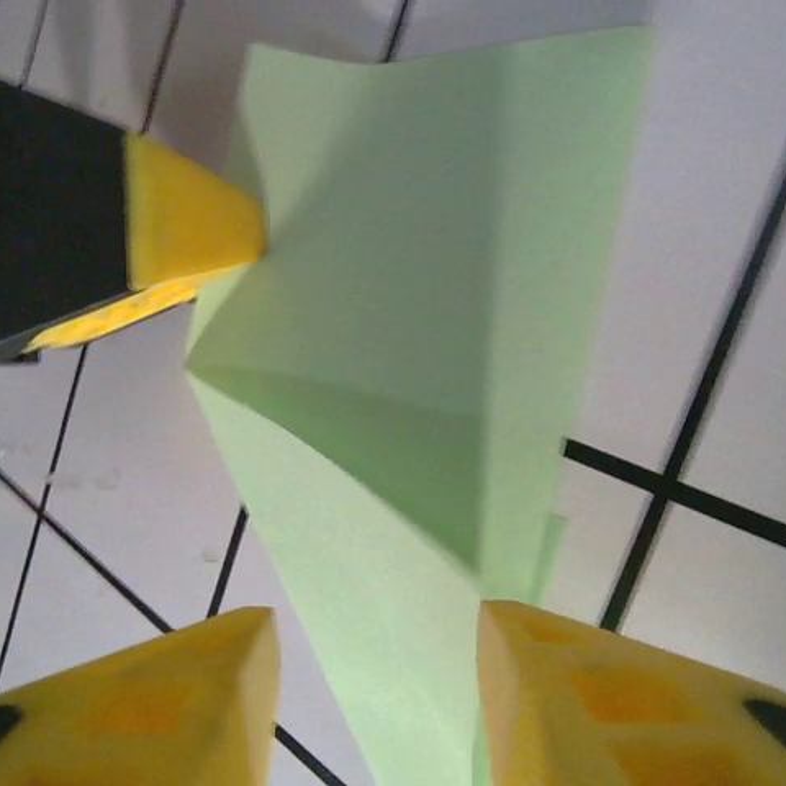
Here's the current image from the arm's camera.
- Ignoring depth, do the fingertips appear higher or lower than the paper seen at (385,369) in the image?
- lower
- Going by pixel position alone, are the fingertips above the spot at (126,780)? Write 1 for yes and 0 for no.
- 1
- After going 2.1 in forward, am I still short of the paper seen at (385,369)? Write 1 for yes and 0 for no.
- 1
